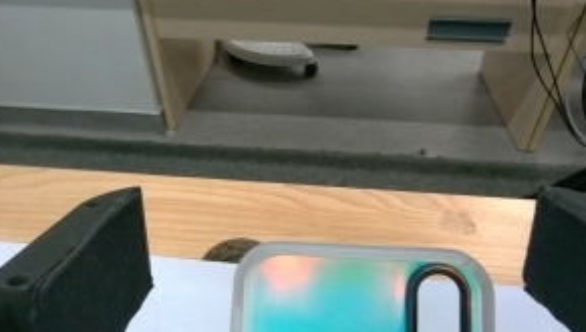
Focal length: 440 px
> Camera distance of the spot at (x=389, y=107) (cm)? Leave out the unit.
163.6
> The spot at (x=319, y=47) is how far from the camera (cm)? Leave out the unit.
204.1
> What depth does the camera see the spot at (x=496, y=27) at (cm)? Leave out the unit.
117.3
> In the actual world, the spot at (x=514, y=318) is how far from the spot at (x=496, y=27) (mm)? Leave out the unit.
1139
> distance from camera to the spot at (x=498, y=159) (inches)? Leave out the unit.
54.2
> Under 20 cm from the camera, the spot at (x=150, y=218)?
No
